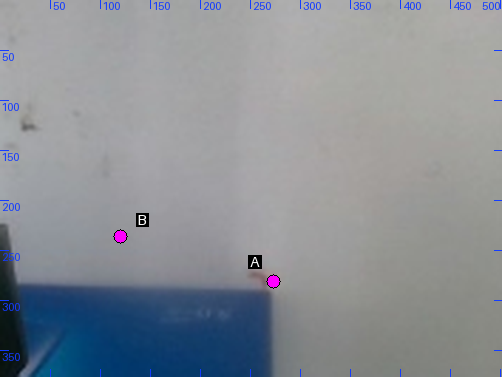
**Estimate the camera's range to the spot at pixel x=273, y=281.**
31.9 cm.

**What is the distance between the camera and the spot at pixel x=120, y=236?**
31.3 cm.

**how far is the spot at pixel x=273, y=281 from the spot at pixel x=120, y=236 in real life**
8.2 cm.

